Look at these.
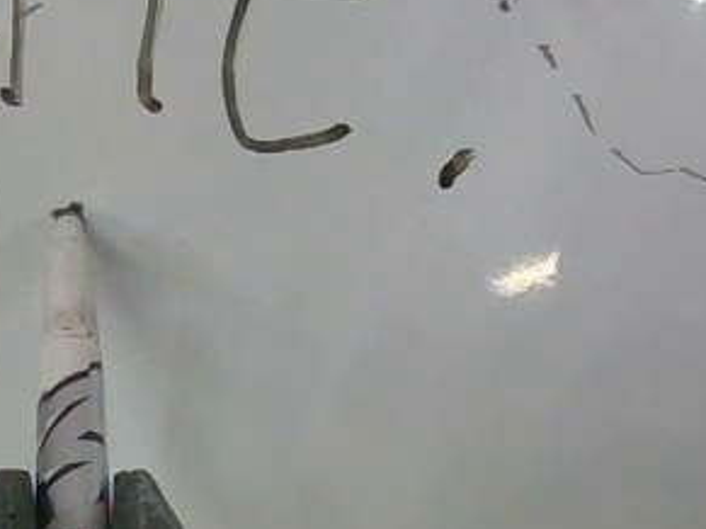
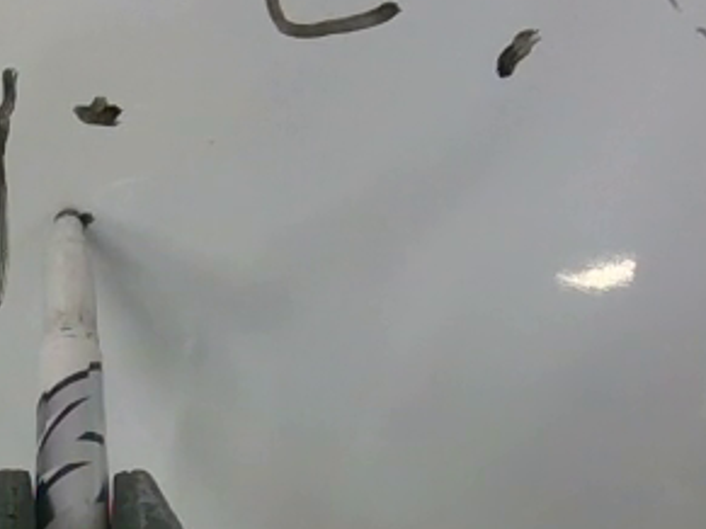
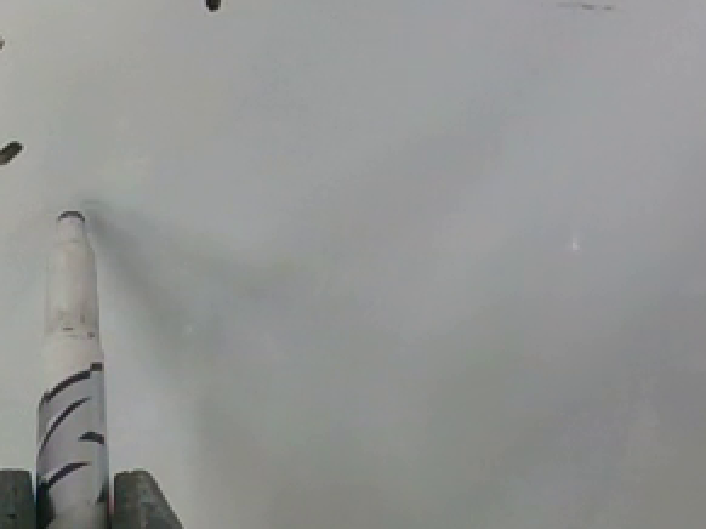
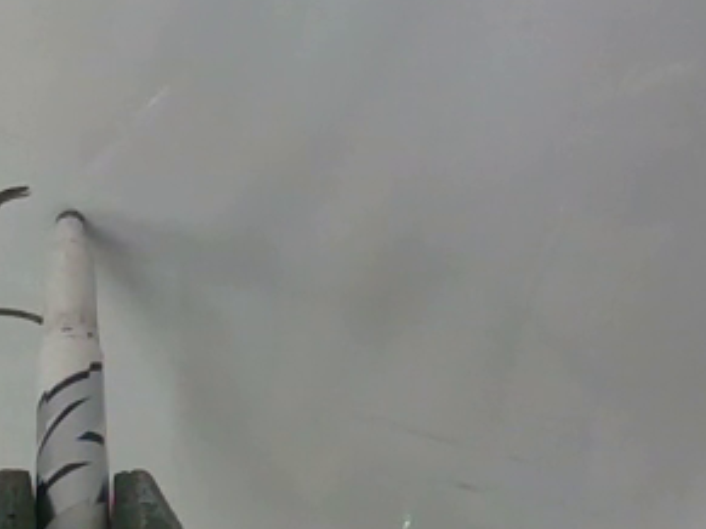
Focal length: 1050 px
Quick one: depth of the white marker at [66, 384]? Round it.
0.14 m
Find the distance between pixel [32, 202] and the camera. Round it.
0.17 m
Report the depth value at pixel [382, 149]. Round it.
0.16 m
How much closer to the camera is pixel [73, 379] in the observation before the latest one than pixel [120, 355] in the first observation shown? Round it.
0.05 m
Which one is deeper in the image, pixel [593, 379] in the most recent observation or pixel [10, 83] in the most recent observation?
pixel [593, 379] in the most recent observation
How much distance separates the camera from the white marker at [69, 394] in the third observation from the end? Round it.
0.13 m
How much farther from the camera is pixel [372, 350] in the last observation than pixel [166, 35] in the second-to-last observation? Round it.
0.03 m
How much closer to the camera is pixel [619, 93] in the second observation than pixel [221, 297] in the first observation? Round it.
0.03 m
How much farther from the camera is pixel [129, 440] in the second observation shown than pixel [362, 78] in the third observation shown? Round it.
0.04 m
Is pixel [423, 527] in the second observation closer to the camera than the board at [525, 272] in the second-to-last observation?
no
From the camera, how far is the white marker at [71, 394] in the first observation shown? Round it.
0.14 m
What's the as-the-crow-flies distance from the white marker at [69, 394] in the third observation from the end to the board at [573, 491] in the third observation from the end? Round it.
0.09 m
